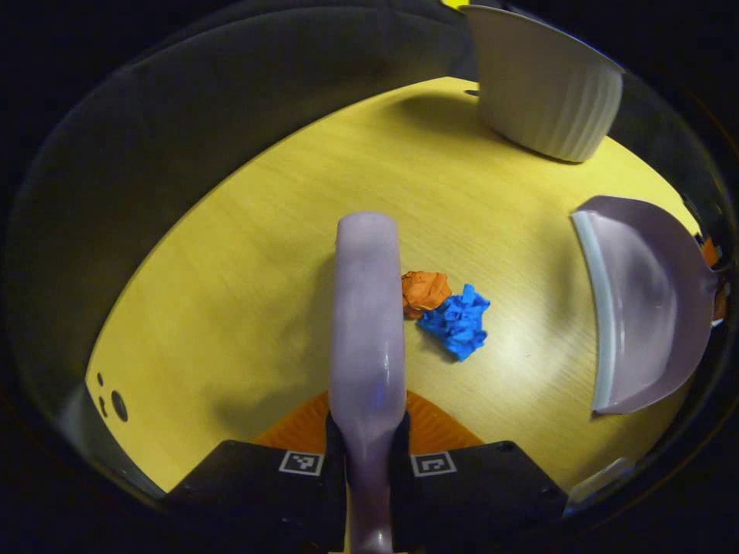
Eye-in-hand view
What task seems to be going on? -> Crumpled scraps seem to be getting swept into a dustpan.
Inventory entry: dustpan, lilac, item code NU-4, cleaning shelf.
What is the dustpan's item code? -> NU-4
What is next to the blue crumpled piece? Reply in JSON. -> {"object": "blue crumpled piece", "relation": "next to", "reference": "orange crumpled piece"}
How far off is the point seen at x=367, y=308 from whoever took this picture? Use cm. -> 11.9
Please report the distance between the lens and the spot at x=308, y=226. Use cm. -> 20.3
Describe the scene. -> A gripper holds a pale purple handle over a yellow wood-grain table. Crumpled orange and blue pieces lie on the table, with a lilac dustpan to the right. A pale, ribbed container stands at the upper right.
